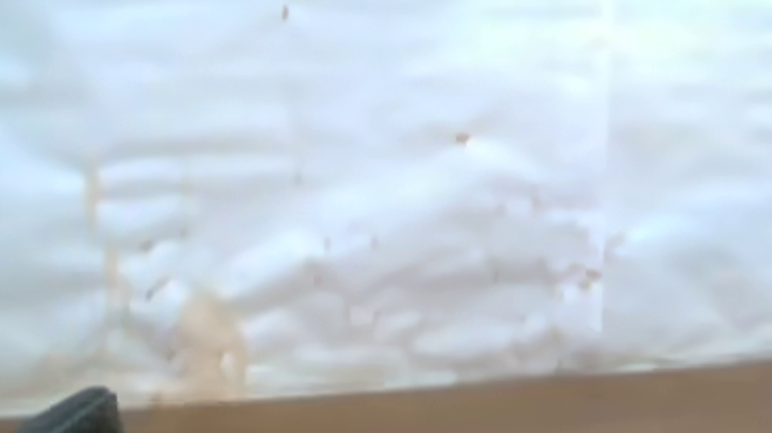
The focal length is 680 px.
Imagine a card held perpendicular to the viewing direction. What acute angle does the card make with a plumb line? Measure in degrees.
19
